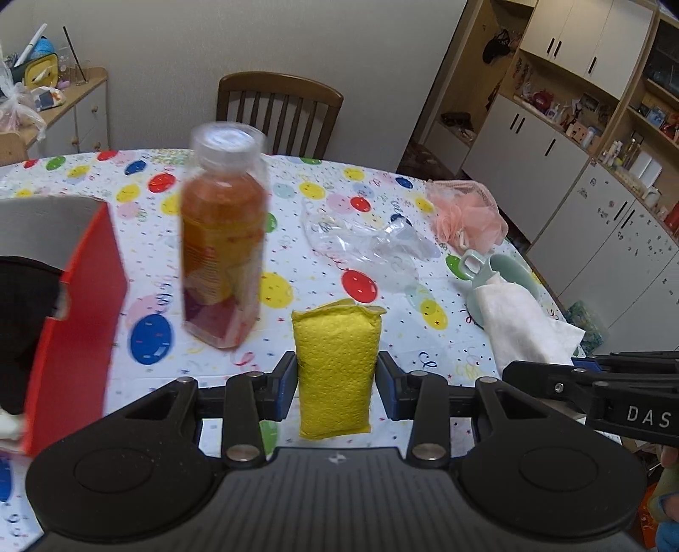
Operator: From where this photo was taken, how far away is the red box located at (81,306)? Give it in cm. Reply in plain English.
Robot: It's about 16.9 centimetres away.
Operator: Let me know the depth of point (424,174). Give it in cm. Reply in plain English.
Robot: It's about 253.7 centimetres away.
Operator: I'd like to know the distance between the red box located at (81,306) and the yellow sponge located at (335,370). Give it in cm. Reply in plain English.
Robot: They're about 18.3 centimetres apart.
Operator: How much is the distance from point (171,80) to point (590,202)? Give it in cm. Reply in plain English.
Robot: Around 220.6 centimetres.
